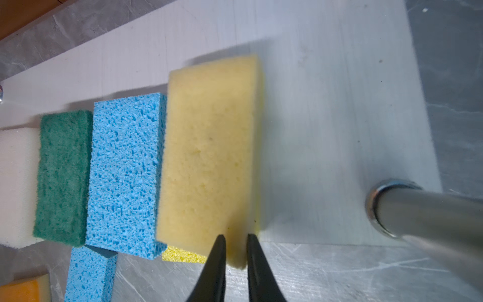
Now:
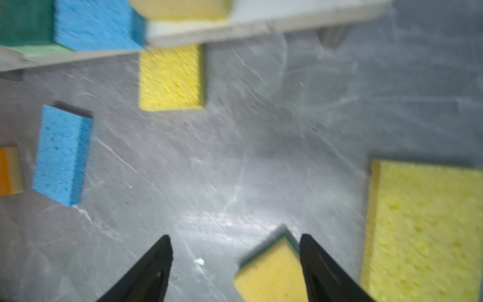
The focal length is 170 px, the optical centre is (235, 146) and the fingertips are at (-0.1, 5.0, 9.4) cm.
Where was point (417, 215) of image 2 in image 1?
out of view
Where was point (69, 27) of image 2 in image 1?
[99, 233]
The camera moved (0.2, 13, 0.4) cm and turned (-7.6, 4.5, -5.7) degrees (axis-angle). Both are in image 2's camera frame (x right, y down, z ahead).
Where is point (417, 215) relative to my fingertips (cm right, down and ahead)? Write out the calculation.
Match in image 1: out of view, so can't triangulate
Estimated depth ≈ 14.5 cm
Right of the camera ≈ 15.6 cm
Down from the camera ≈ 5.6 cm
From the fingertips = (right, down, depth) - fingertips = (15.6, 5.6, 14.5) - (-0.1, 5.0, 9.4) = (15.7, 0.6, 5.1) cm
If I closed now, would that point be between the fingertips? no
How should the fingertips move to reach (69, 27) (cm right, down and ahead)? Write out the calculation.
Match in image 1: (99, 233)
Lens distortion: small
Corrected for the turn = (99, 233) rotated by (7.6, -4.5, 5.7) degrees = (77, 197)
Parallax in y = 197 - 27 = 170 px
Pixels from centre = 197 - 146 = 51 px
Depth = (focal length × move down - pixels from centre × move ahead) / parallax = (170 × 13 - 51 × 0.4) / 170 = (2210 - 20.4) / 170 = 2189.6 / 170 = 12.9 cm
Right of the camera ≈ -12.7 cm
Down from the camera ≈ -8.5 cm
From the fingertips = (right, down, depth) - fingertips = (-12.7, -8.5, 12.9) - (-0.1, 5.0, 9.4) = (-12.6, -13.5, 3.5) cm
If I closed now, would that point be between the fingertips? no
